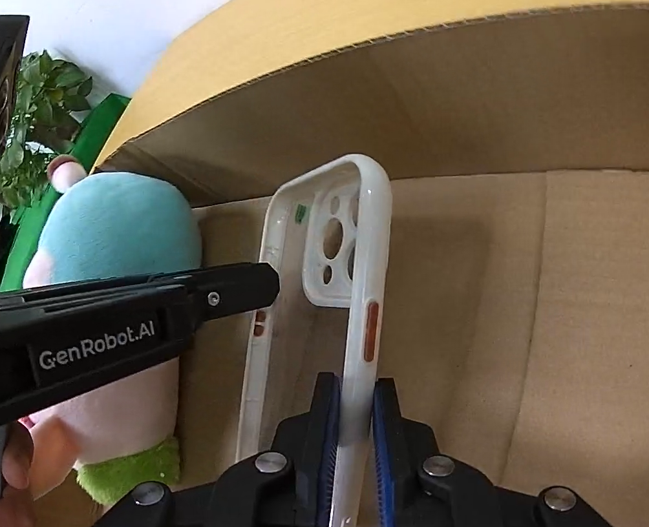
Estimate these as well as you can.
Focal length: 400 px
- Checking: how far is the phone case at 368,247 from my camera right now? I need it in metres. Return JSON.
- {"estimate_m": 0.116}
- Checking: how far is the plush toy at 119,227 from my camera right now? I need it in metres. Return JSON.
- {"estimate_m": 0.188}
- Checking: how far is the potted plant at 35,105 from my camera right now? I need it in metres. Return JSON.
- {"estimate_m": 0.781}
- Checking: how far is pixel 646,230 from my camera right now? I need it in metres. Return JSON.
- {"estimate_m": 0.135}
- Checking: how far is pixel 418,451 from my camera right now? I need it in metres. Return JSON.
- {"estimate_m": 0.082}
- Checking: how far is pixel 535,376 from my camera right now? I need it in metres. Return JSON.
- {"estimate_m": 0.144}
